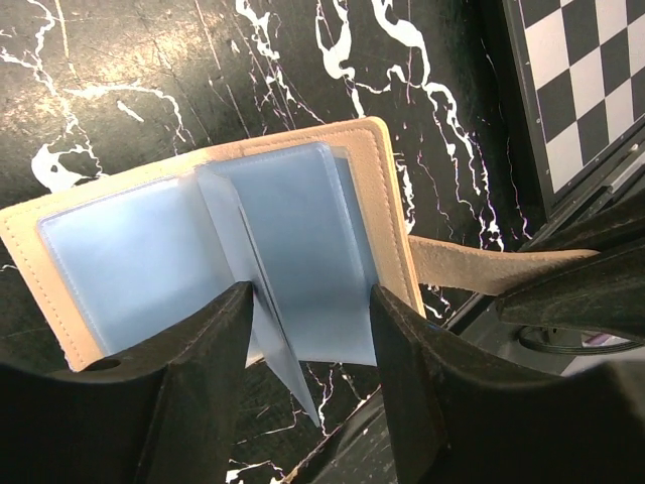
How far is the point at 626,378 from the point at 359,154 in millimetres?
99

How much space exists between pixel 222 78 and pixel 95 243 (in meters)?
0.08

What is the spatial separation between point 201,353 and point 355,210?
71 mm

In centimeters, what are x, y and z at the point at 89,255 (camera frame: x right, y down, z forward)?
(-8.5, 0.4, 14.8)

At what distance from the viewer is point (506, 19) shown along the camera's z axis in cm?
21.3

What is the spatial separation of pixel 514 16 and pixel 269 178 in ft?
0.59

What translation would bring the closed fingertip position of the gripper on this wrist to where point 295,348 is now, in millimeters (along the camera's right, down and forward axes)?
(-7, 28, 27)

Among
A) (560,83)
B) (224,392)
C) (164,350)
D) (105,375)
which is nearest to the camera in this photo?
(105,375)

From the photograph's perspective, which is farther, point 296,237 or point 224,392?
point 296,237

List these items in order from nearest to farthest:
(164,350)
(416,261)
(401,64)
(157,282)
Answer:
(164,350)
(416,261)
(157,282)
(401,64)

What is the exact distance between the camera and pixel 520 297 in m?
0.11

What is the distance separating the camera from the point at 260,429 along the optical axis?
0.678ft

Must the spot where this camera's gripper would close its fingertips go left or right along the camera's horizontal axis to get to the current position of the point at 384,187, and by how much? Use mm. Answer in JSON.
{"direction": "right", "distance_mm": 24}

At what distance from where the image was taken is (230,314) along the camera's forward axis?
11.1cm

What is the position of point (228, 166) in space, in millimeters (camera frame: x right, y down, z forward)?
(-31, -28, 142)

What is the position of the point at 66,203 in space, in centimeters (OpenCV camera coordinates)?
(-9.1, -1.5, 14.3)

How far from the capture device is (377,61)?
7.94 inches

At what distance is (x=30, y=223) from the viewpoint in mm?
139

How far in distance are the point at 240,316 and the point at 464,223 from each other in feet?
0.59

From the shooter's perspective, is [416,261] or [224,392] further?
[416,261]

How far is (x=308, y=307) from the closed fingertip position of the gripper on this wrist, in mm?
13

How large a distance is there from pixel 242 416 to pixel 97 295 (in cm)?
9.6

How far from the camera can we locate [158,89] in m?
0.15

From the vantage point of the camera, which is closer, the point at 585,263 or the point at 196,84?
the point at 585,263

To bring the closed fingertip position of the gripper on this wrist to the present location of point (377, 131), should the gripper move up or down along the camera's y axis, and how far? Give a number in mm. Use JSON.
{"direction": "up", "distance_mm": 52}

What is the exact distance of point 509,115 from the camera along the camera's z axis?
0.812 feet

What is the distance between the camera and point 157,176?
0.16 meters
